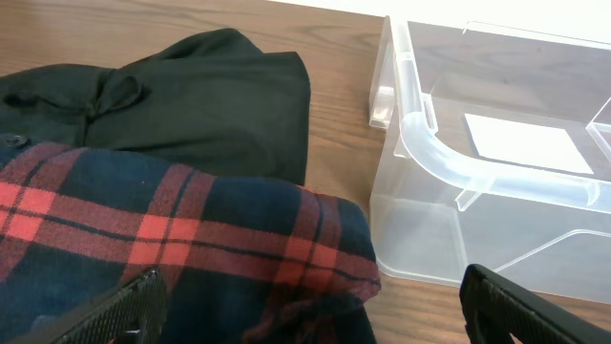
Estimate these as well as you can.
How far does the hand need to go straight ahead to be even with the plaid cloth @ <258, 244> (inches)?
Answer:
2.6 in
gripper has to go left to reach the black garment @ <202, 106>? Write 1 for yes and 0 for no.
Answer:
1
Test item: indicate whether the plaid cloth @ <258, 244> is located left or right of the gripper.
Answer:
left
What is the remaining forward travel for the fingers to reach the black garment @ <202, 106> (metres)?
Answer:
0.177 m
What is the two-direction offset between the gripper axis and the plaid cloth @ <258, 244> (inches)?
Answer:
1.0 in to the left and 1.5 in down
